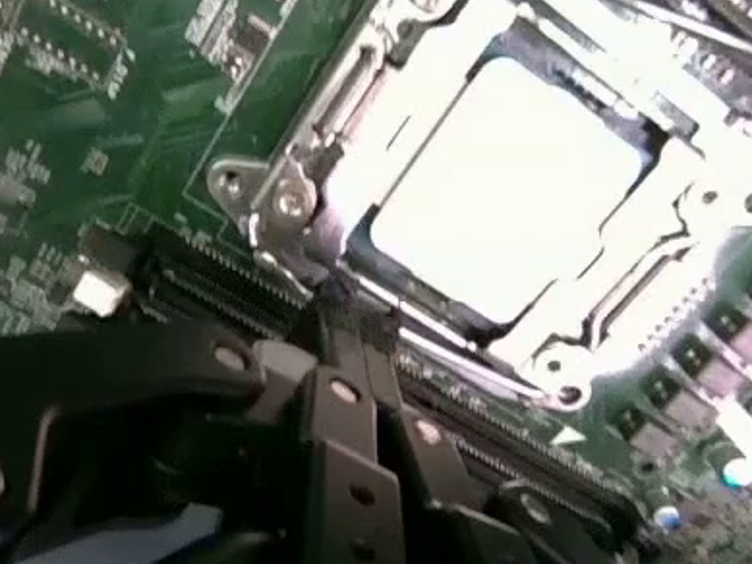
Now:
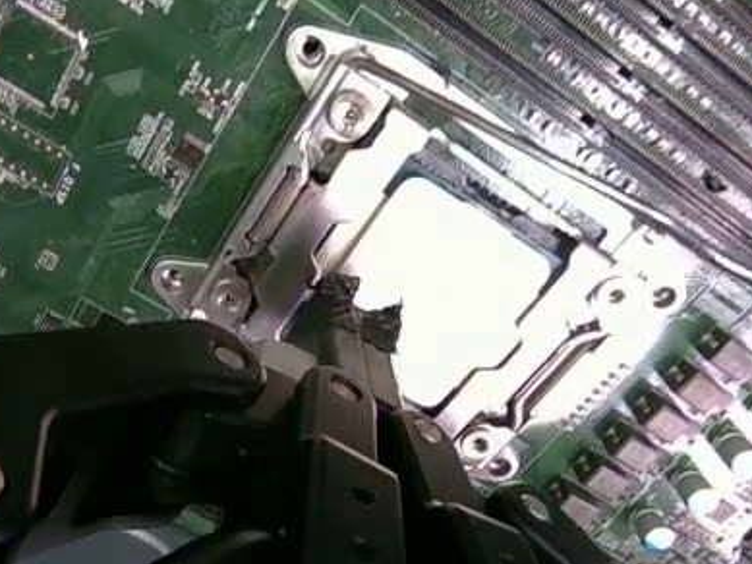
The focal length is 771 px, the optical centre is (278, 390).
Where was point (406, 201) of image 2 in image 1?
[488, 87]
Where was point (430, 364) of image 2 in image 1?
[501, 278]
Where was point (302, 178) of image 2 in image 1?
[377, 61]
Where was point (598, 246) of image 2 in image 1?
[690, 142]
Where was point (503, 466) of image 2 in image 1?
[574, 394]
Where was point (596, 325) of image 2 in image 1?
[683, 233]
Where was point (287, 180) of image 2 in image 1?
[360, 64]
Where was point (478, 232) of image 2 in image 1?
[563, 123]
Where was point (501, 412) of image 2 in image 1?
[576, 332]
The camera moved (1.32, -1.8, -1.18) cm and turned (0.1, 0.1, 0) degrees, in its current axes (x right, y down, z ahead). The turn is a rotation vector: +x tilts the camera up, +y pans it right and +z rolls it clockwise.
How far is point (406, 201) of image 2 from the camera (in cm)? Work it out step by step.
Same point in image 1: (488, 87)
Lens distortion: small
With the camera's turn undone = (488, 87) rotated by (-0.1, -0.1, 0) degrees = (486, 89)
Shift in y = 89 - 201 = -112 px
Pixels from centre = 89 - 390 = -301 px
Depth = (focal length * move down - pixels from centre * move ahead) / shift = (771 * (-1.8) - (-301) * (-1.18)) / (-112) = (-1387.8 - 355.18) / (-112) = -1742.98 / (-112) = 15.6 cm
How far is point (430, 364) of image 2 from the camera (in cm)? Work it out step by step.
Same point in image 1: (501, 278)
Lens distortion: small
With the camera's turn undone = (501, 278) rotated by (-0.1, -0.1, 0) degrees = (499, 279)
Shift in y = 279 - 364 = -85 px
Pixels from centre = 279 - 390 = -111 px
Depth = (focal length * move down - pixels from centre * move ahead) / shift = (771 * (-1.8) - (-111) * (-1.18)) / (-85) = (-1387.8 - 130.98) / (-85) = -1518.78 / (-85) = 17.9 cm
